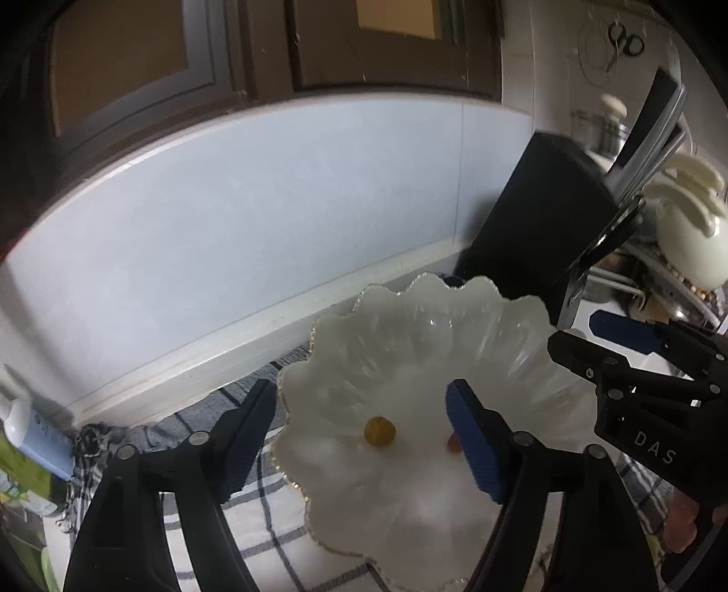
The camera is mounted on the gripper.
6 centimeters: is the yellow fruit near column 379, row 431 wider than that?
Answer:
No.
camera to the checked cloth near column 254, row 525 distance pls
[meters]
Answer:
0.173 meters.
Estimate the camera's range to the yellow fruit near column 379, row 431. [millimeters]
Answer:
214 millimeters.
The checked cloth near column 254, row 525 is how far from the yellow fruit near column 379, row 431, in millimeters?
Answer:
141 millimeters.
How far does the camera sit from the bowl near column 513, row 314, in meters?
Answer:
0.264 meters.
